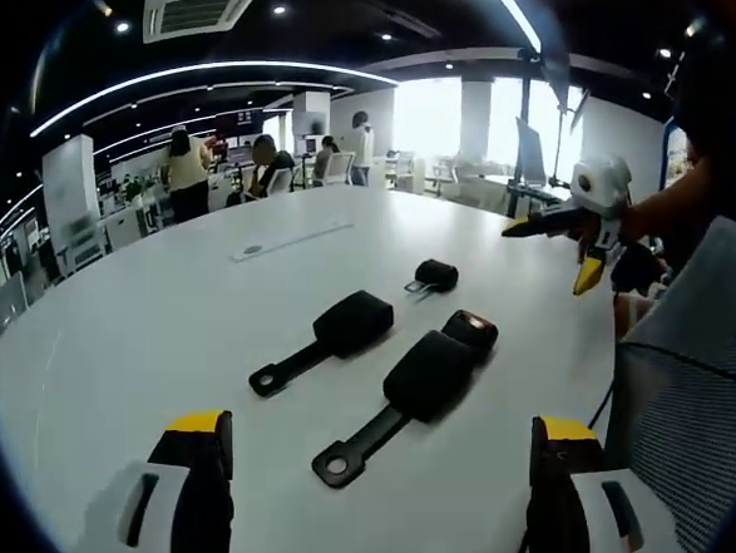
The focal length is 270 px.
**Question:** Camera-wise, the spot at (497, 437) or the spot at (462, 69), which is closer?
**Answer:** the spot at (497, 437)

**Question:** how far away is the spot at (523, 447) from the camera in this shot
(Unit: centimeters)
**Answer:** 15 centimeters

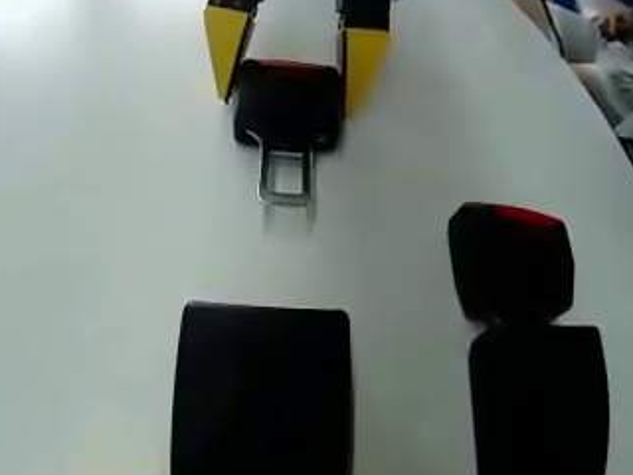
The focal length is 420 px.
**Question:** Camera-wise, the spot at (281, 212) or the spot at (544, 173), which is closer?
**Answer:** the spot at (281, 212)

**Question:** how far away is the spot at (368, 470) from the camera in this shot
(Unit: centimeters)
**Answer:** 12 centimeters

